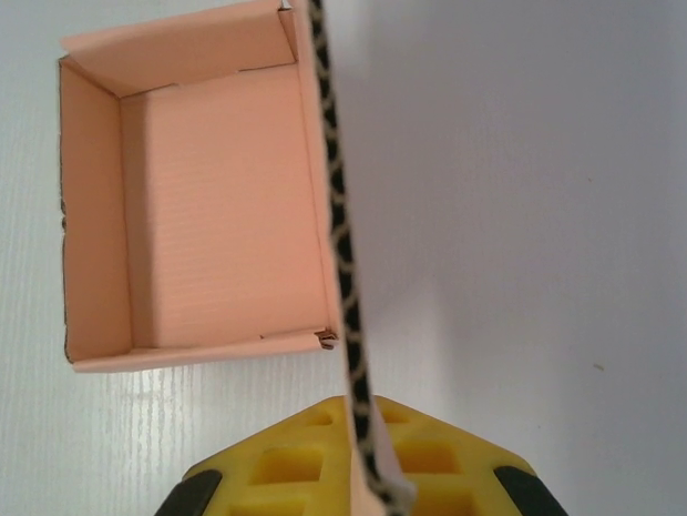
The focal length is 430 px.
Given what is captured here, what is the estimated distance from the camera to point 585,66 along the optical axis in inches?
8.48

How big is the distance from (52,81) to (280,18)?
0.141 m

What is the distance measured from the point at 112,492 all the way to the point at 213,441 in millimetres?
58

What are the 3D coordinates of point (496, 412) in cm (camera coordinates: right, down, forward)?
(7.4, 7.4, 20.7)

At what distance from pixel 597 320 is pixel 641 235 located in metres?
0.047

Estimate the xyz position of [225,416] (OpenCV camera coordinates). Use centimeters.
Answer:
(-5.9, 7.9, 21.7)

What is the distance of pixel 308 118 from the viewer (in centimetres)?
22.0

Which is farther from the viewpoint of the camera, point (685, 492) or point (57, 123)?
point (57, 123)

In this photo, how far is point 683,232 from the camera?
0.675 ft

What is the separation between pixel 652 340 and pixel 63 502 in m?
0.302

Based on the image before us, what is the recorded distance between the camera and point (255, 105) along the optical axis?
0.225 m

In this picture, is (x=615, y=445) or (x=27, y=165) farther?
(x=27, y=165)

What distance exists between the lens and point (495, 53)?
220 mm

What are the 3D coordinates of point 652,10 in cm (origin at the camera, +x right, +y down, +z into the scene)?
(15.7, -12.6, 21.5)

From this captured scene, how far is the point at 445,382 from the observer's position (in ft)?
0.688

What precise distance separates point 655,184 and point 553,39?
8.9 cm

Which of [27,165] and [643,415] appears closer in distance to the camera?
[643,415]

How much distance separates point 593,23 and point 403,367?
200 mm

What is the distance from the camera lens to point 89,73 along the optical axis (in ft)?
0.687

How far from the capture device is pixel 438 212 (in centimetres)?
21.6

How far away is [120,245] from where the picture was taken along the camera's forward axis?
0.725 feet
